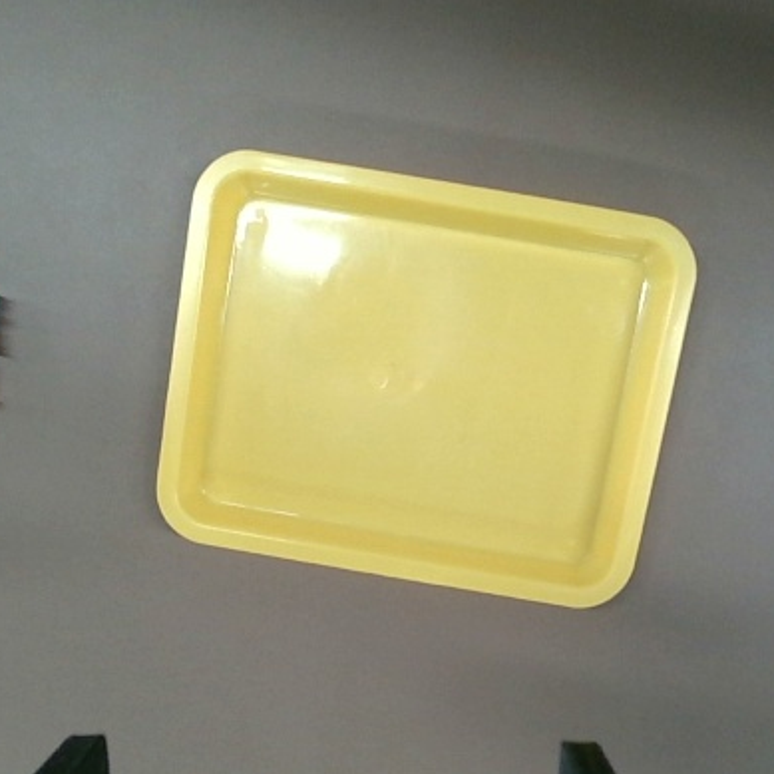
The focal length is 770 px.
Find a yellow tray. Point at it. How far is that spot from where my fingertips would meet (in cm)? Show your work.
Where the fingertips would meet: at (342, 757), depth ≈ 16.4 cm
Yellow tray: at (424, 369), depth ≈ 54.1 cm
Ahead = object depth - fingertip depth = 54.1 - 16.4 = 37.7 cm
Right of the fingertips ≈ 3.3 cm
Down from the fingertips ≈ -13.5 cm
Distance = √(ahead² + right² + down²) = √(37.7² + 3.3² + (-13.5)²) = 40.2 cm
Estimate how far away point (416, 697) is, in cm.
57.4
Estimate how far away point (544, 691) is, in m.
0.569
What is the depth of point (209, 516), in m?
0.545
